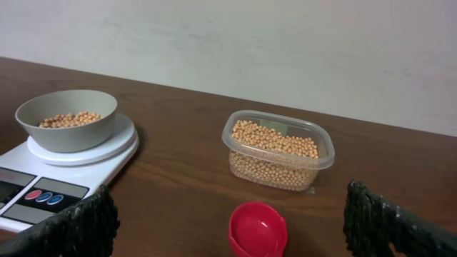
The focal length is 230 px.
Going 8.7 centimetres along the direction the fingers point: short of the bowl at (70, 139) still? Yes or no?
Yes.
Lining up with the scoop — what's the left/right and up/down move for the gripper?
Right by 3.6 centimetres and down by 14.8 centimetres.
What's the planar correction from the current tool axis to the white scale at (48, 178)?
Left by 22.6 centimetres and down by 10.8 centimetres.
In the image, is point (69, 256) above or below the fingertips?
Below.
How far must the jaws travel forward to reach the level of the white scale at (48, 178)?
Roughly 16.3 centimetres.
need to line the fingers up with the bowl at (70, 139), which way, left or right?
Left.
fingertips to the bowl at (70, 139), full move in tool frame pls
Left by 19.8 centimetres, down by 6.4 centimetres and forward by 18.5 centimetres.
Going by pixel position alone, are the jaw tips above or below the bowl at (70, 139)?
Below.
